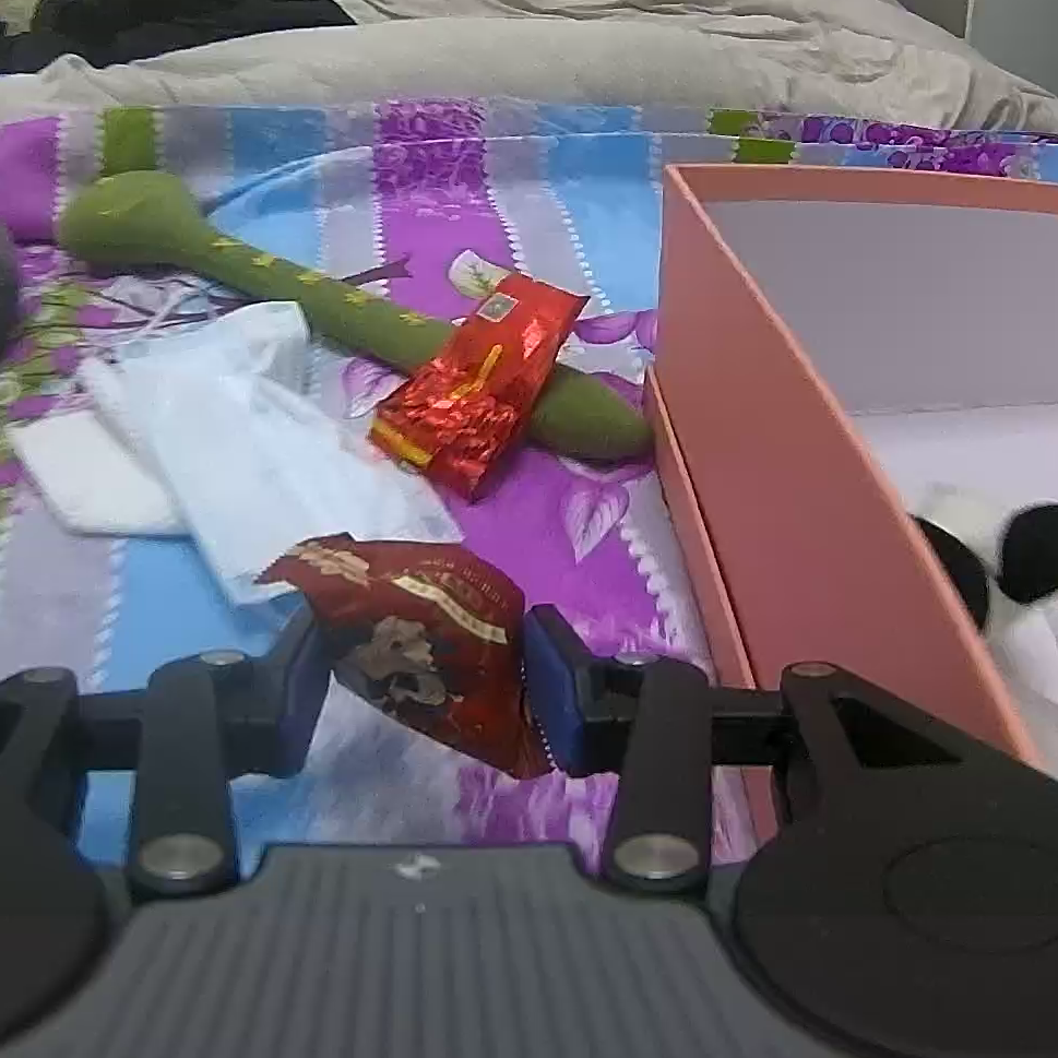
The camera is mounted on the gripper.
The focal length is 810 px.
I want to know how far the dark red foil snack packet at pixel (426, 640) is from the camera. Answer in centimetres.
13.2 centimetres
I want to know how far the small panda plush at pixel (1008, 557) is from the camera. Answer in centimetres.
18.9 centimetres
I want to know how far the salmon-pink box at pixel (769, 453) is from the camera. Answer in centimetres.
18.3 centimetres
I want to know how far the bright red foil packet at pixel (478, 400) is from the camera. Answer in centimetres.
32.7 centimetres
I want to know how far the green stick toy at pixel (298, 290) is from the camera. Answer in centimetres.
41.5 centimetres
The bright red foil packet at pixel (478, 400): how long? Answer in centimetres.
9.9 centimetres
